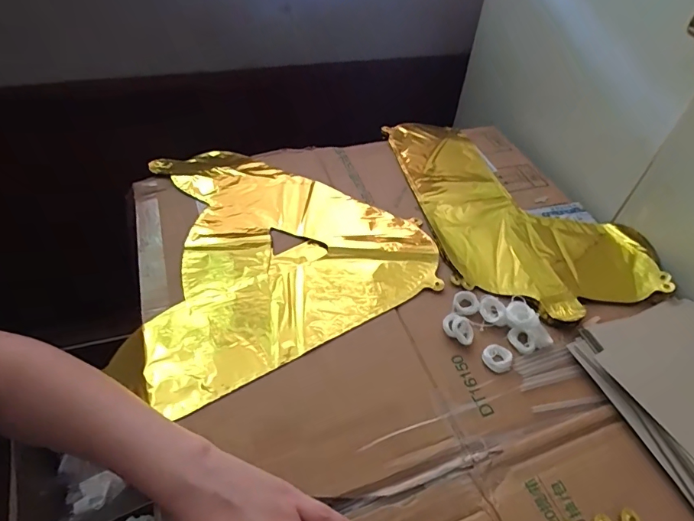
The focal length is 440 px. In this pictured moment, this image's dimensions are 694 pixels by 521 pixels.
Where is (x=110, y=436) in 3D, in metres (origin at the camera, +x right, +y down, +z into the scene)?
(-0.176, 0.131, 0.326)

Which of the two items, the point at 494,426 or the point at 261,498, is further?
the point at 494,426

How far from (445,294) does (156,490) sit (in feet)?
1.073

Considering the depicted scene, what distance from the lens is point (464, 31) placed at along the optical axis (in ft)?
3.836

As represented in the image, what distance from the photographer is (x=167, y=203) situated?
583 millimetres

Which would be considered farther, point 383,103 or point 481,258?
point 383,103

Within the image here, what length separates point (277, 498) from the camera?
31.3cm

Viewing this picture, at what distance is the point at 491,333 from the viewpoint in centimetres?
44.9

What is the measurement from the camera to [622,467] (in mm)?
365

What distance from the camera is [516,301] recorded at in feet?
1.540

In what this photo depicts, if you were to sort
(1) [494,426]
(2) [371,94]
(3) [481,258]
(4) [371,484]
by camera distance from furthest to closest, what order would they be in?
(2) [371,94], (3) [481,258], (1) [494,426], (4) [371,484]

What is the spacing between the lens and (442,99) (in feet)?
3.498

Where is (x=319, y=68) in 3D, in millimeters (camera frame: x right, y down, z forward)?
(-57, -409, 940)

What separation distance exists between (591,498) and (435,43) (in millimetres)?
1142

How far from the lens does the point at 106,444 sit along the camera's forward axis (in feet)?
1.069

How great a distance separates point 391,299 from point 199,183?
1.032ft

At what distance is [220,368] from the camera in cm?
41.1

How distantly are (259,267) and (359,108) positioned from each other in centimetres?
67.6

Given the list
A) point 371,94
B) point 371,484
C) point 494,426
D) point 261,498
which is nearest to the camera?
point 261,498

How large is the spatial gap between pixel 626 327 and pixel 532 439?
179 mm

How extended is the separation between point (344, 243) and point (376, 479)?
0.264 metres

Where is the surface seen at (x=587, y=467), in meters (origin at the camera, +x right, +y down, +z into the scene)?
(0.204, 0.175, 0.363)
